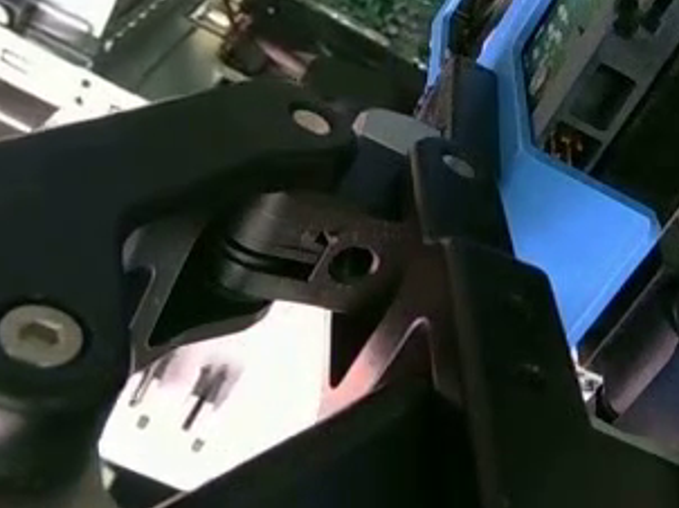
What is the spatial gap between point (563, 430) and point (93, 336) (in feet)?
0.13

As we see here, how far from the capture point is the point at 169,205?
9.0 cm

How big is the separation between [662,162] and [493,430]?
7.5 cm

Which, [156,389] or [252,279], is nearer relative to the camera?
[252,279]

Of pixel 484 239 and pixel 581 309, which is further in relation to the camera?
pixel 581 309

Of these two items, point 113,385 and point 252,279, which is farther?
point 252,279

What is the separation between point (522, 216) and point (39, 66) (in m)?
0.23

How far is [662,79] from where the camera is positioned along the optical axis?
0.13 meters

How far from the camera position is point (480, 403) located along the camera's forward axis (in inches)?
2.99

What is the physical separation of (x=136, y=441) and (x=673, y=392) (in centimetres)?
57.2

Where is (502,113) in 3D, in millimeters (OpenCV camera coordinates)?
(26, -23, 142)

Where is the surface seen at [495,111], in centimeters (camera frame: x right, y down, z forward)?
(2.6, -2.3, 14.4)

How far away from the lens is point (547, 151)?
0.14 m

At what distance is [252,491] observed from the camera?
7.0 centimetres

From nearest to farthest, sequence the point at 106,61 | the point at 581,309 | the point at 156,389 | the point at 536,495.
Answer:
the point at 536,495 → the point at 581,309 → the point at 106,61 → the point at 156,389

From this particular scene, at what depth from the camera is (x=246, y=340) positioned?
57.6 cm

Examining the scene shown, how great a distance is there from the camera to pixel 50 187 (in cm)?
8.5

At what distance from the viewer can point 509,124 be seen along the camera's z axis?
13.6cm

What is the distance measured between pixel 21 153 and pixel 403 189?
45mm

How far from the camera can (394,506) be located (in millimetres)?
73

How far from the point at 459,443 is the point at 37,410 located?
0.03 metres

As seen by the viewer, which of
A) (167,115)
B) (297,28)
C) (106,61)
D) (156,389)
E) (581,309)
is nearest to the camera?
(167,115)

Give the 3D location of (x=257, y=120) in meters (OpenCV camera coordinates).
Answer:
(-0.009, -0.016, 0.106)
